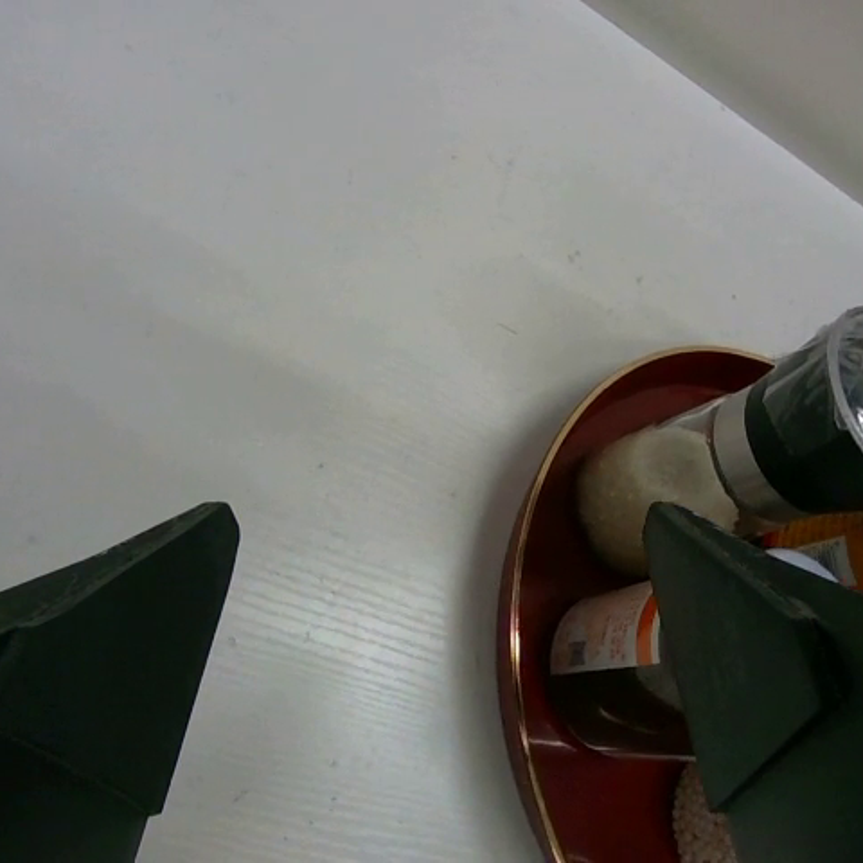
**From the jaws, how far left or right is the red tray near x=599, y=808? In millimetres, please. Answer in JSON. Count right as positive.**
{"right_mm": 57}

